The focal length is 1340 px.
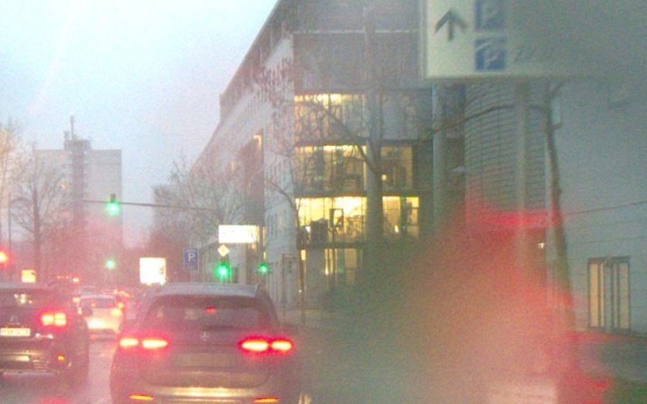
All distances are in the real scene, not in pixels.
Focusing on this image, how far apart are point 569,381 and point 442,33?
699 centimetres

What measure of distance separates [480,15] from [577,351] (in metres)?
6.93

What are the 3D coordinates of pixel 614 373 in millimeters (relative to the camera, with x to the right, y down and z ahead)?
(4221, 2411, 20256)

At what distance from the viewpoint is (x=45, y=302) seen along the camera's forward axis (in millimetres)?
20681

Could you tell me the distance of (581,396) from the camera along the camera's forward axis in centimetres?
1577

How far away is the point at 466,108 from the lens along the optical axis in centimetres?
1855

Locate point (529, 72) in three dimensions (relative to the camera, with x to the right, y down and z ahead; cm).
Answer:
(184, -110, 1262)

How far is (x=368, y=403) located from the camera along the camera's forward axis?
1533 centimetres

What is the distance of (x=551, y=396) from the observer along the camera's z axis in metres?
16.0

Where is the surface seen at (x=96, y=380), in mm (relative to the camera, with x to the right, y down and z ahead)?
(-2069, 1548, 12078)

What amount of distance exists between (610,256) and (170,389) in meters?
30.9

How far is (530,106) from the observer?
1868cm

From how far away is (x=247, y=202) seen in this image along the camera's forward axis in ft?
219

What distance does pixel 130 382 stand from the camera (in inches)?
478

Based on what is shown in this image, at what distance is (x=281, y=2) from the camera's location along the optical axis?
12542mm
